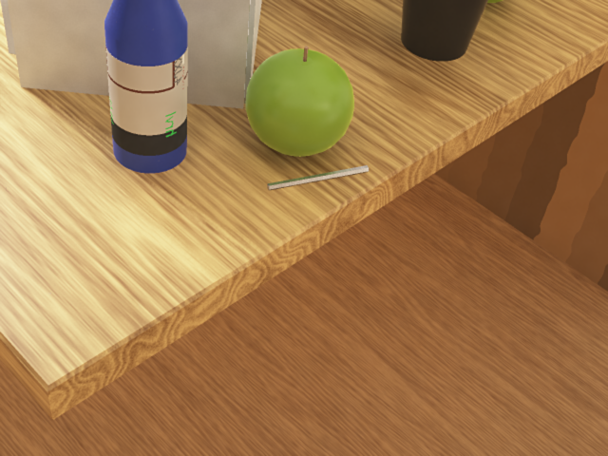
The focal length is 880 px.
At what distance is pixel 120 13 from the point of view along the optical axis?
1.657 ft

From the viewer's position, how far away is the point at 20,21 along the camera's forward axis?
0.590m

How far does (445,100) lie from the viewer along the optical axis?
667 mm

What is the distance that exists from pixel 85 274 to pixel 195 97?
17.6 cm

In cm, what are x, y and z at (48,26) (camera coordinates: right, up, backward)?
(-17.1, 13.5, -59.2)

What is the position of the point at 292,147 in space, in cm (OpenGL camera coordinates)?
(-0.8, 5.2, -57.4)

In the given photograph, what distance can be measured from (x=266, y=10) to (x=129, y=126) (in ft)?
0.751

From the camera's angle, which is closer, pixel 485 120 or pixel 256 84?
pixel 256 84

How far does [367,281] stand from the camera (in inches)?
65.46

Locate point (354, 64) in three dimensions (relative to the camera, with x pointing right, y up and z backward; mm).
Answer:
(40, 128, -689)

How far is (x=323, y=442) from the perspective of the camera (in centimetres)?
140.7

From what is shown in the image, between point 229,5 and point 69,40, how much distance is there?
11.4 centimetres

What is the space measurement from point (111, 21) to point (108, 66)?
0.032 m

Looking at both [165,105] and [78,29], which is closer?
[165,105]

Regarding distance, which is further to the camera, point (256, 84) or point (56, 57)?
point (56, 57)

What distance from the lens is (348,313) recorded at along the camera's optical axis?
1602 millimetres

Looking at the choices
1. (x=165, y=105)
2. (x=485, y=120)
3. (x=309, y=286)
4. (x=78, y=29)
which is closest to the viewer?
(x=165, y=105)

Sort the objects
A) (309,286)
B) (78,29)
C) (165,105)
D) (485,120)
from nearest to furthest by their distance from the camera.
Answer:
(165,105), (78,29), (485,120), (309,286)

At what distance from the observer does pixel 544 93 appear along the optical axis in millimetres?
717

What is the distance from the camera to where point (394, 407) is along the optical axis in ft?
4.817

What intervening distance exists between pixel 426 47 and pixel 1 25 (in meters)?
0.330

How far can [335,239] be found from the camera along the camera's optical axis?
5.688 ft

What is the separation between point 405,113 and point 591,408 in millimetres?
1028
